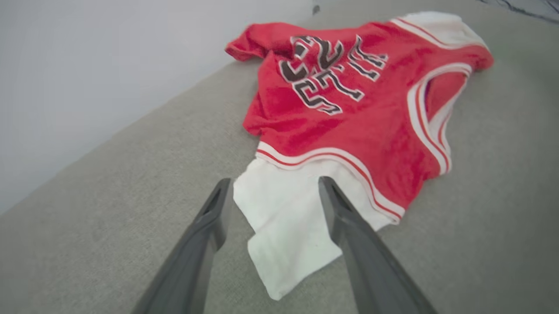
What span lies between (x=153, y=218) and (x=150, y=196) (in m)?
0.030

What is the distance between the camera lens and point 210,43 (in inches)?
17.96

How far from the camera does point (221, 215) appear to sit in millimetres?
80

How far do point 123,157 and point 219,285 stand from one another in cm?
22.7

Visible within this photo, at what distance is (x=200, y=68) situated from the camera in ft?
1.543

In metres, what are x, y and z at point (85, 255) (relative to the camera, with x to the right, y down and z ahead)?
(-0.201, 0.110, 0.217)

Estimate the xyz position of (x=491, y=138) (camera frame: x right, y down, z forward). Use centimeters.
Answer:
(25.5, -1.5, 24.6)

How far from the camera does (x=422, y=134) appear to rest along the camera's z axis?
231 millimetres

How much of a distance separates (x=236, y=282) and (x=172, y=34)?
43.1cm

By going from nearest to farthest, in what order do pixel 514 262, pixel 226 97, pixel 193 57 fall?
pixel 514 262
pixel 226 97
pixel 193 57

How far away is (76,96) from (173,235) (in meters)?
0.330

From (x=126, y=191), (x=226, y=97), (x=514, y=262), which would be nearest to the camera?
(x=514, y=262)

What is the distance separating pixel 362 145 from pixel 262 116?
0.412 feet

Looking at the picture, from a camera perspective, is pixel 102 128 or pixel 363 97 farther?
pixel 102 128

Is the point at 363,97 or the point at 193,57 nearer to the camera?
the point at 363,97

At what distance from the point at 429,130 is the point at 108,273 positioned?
1.192 ft

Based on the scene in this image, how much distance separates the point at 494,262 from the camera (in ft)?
0.589

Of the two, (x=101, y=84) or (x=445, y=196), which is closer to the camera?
(x=445, y=196)

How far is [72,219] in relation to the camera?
24.8 cm

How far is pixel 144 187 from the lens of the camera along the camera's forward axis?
257 mm

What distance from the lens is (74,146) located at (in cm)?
39.3

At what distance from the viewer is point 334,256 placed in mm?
185

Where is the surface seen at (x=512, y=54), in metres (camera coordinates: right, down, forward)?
(0.391, -0.161, 0.333)
